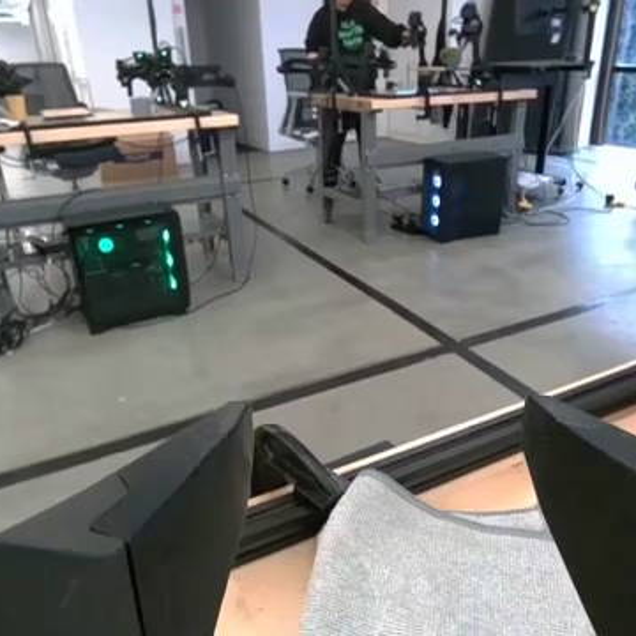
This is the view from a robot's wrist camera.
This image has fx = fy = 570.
Q: vertical offset of the grey cloth at (449, 566) from the tool axis in the end effector's frame? Tell me briefly.
A: Just 6.1 inches down.
Q: What is the depth gap between the gripper fingertips and the grey cloth at (449, 566), along the approach direction only? Tell me briefly.
A: 5.1 inches along the approach axis.
Q: What's the sideways correction so the jaws line up with the grey cloth at (449, 566)? Tell me briefly.
A: Around 1.9 inches to the right.
